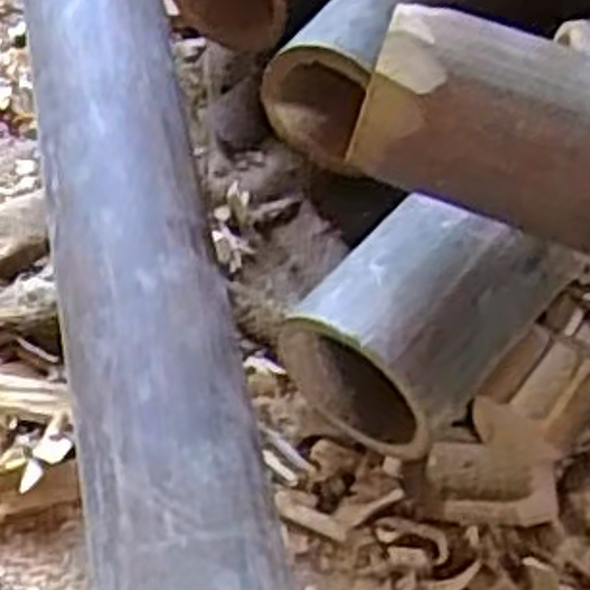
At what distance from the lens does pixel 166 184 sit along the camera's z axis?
0.443m

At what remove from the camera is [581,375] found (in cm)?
53.6

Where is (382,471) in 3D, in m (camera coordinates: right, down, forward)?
(0.037, 0.076, 0.514)

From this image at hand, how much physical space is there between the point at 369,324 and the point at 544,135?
4.09 inches

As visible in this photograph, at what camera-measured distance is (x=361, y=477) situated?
0.511 m

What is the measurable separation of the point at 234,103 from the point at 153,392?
264 mm

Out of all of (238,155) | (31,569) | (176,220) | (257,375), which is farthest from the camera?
(238,155)

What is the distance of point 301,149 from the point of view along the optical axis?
0.589 metres

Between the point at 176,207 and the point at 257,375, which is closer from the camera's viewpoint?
the point at 176,207

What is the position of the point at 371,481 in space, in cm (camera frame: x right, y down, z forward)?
(3.2, 7.9, 51.1)

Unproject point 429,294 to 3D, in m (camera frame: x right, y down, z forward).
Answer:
(0.053, -0.001, 0.467)

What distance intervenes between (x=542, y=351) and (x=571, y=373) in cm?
1.5

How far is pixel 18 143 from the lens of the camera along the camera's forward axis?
0.589 meters

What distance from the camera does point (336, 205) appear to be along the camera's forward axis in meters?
0.577

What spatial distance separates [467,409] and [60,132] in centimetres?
21.7

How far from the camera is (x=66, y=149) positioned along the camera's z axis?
0.452 m

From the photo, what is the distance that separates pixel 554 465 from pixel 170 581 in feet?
0.703

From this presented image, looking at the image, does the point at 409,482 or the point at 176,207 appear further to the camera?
the point at 409,482

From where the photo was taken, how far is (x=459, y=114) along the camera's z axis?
40.0 cm

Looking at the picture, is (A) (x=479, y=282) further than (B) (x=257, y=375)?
No

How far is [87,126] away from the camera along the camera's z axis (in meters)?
0.451

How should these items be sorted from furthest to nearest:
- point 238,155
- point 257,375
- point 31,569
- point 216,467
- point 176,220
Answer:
point 238,155, point 257,375, point 31,569, point 176,220, point 216,467

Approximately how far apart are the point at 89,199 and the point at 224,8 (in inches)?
8.90
